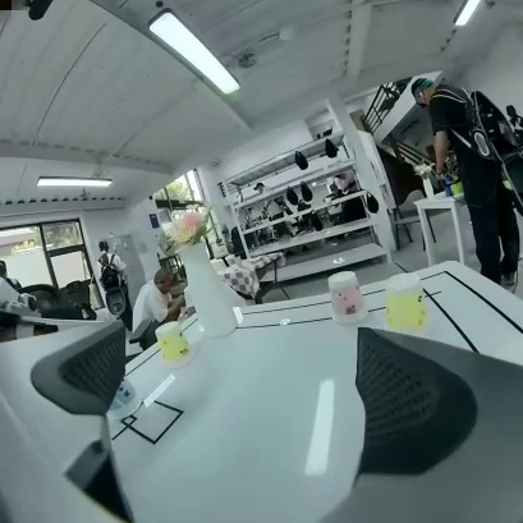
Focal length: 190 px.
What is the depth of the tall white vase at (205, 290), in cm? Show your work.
Actual size ~ 8.7 cm
Endpoints: (190, 296), (223, 285)
Apparent size = sqrt((223 - 190)**2 + (296 - 285)**2) = 35 px
Distance = focal length * actual size / apparent size = 190 * 8.7 / 35 = 47.2 cm
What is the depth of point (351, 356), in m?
0.237
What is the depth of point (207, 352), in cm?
39.1
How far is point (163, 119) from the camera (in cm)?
241.6
